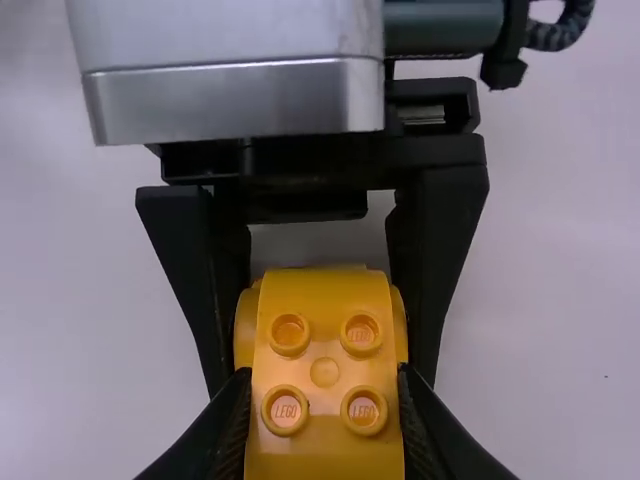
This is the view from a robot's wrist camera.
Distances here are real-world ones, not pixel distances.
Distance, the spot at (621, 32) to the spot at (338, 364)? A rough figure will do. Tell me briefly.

approx 13 inches

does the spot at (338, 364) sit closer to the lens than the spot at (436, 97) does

Yes.

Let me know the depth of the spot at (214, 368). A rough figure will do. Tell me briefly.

5 inches, roughly.

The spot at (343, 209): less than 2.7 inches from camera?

No.

